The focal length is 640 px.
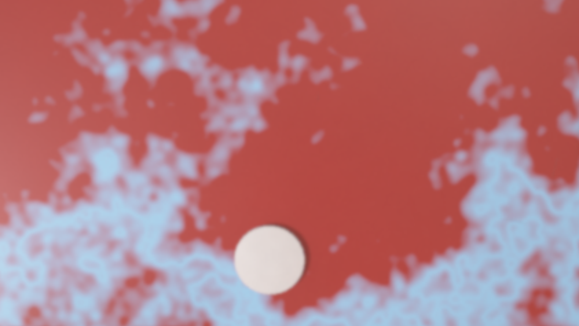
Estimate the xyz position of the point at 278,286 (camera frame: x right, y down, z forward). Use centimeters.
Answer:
(-0.4, 4.5, 23.0)

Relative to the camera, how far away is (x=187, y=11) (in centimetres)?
22.3

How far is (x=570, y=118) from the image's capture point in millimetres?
223

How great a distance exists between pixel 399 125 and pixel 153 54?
0.294 feet

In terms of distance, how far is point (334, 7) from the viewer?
0.222m

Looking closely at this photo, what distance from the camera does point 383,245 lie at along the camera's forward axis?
0.229 meters

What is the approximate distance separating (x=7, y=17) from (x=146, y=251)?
0.095m

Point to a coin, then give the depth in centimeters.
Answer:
(268, 259), 22.9 centimeters

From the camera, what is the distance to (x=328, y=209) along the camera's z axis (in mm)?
229

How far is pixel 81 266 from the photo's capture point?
233 mm

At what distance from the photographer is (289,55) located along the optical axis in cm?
22.4

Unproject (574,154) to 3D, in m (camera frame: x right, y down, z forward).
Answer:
(0.100, -0.003, 0.224)

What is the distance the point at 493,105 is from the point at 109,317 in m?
0.158

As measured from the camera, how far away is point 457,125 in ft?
0.736
